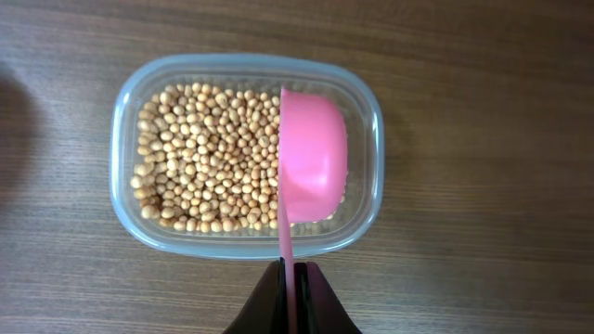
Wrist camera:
The width across the pink scoop at pixel (314, 159) works out to 3.2 cm.
Based on the photo, the length of the pink scoop at pixel (314, 159) is estimated at 6.1 cm.
Of the pink scoop at pixel (314, 159) and the beans at pixel (205, 159), the more distant from the viewpoint is the beans.
The direct distance between the pink scoop at pixel (314, 159) and the beans at pixel (205, 159) works out to 8.2 cm.
